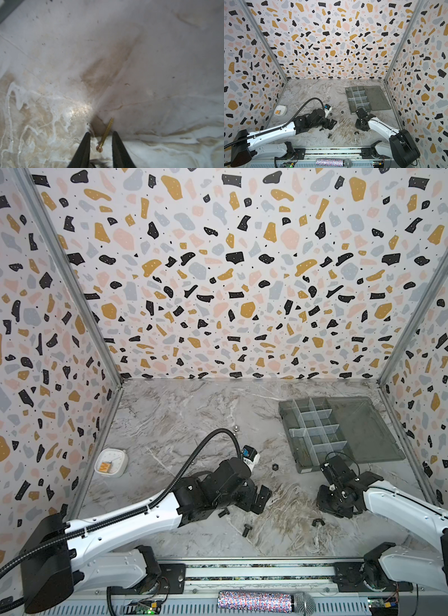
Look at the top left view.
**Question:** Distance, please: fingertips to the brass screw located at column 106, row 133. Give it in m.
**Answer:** My estimate: 0.007 metres.

